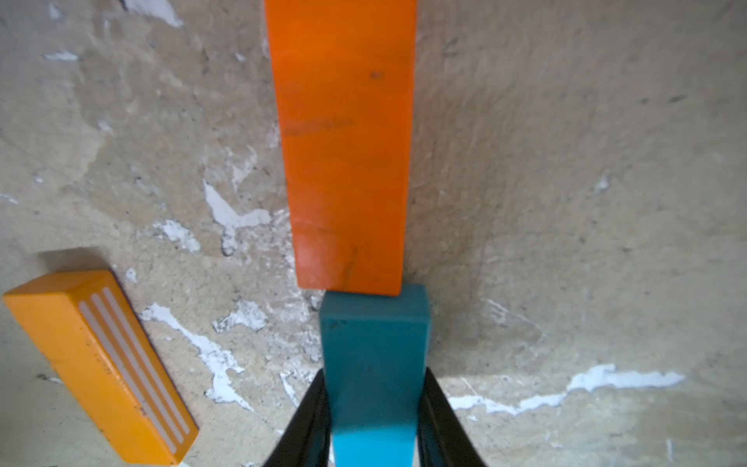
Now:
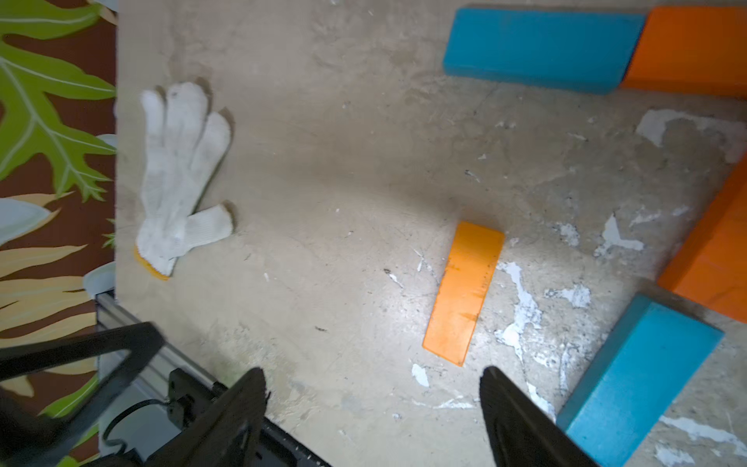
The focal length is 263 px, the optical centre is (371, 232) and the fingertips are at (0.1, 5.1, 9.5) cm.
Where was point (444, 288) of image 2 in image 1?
[77, 391]
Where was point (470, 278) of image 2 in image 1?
[87, 367]
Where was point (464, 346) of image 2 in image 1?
[159, 445]
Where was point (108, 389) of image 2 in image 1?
out of view
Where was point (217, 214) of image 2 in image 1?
out of view
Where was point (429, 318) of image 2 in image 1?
[100, 430]
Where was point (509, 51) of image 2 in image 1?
out of view
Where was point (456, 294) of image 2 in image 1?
[95, 392]
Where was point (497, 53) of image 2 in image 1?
out of view
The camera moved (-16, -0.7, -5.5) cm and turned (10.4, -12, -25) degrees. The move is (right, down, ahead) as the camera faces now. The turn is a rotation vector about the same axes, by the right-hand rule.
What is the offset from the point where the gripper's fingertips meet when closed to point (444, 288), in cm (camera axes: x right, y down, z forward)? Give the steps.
In image 1: (77, 391)
Lens distortion: small
Corrected for the turn = (77, 391) rotated by (-10.4, 12, 25) degrees = (122, 303)
Shift in x = 122 − 444 = -322 px
Pixels from centre = 122 − 371 = -249 px
Depth = (focal length × move right − pixels from centre × move ahead) ÷ shift = (263 × (-16) − (-249) × (-5.5)) ÷ (-322) = (-4208 − 1369.5) ÷ (-322) = -5577.5 ÷ (-322) = 17.3 cm
Right of the camera ≈ 4.8 cm
Down from the camera ≈ 3.5 cm
Offset = (right, down, depth) − fingertips = (4.8, 3.5, 17.3) − (0.1, 5.1, 9.5) = (4.7, -1.6, 7.8) cm
Between the fingers? no
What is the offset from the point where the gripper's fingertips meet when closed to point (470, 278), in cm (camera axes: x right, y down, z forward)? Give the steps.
In image 1: (87, 367)
Lens distortion: small
Corrected for the turn = (87, 367) rotated by (-10.4, 12, 25) degrees = (139, 288)
Shift in x = 139 − 470 = -331 px
Pixels from centre = 139 − 371 = -232 px
Depth = (focal length × move right − pixels from centre × move ahead) ÷ shift = (263 × (-16) − (-232) × (-5.5)) ÷ (-331) = (-4208 − 1276) ÷ (-331) = -5484 ÷ (-331) = 16.6 cm
Right of the camera ≈ 6.3 cm
Down from the camera ≈ 2.7 cm
Offset = (right, down, depth) − fingertips = (6.3, 2.7, 16.6) − (0.1, 5.1, 9.5) = (6.2, -2.4, 7.1) cm
Between the fingers? no
